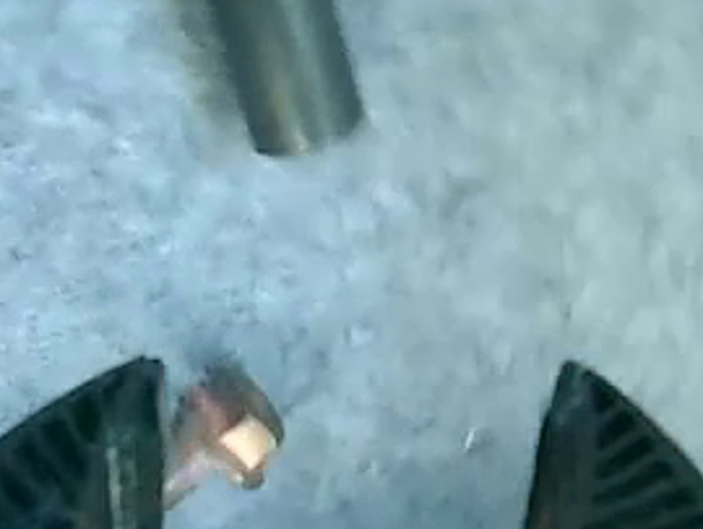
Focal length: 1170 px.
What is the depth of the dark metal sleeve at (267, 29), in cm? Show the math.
Physical size ≈ 1.7 cm
Opposite edges: (223, 43), (334, 8)
Size in pixels = √((334 - 223)² + (43 - 8)²) = 116 px
Depth = focal length · physical size / size in pixels = 1170 · 1.7 / 116 = 17.1 cm
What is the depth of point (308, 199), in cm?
18.9
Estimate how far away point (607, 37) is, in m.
0.193
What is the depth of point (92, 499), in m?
0.108
